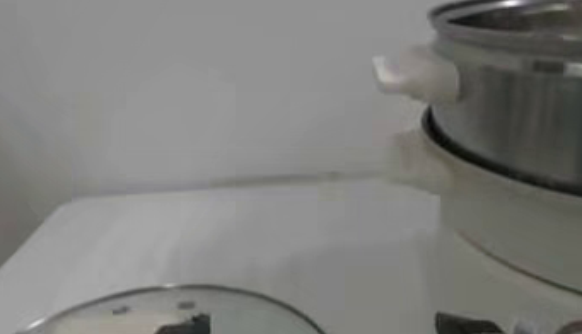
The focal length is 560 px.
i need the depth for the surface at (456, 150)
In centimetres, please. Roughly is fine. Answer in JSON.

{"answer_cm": 33}

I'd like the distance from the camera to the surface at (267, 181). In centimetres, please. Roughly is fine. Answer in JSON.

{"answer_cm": 70}

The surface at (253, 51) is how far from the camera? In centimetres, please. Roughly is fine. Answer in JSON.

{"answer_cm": 65}

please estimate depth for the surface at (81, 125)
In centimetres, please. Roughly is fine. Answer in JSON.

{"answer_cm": 68}

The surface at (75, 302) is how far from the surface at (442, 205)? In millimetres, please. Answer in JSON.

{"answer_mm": 320}

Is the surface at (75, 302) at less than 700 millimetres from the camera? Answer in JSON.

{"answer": true}

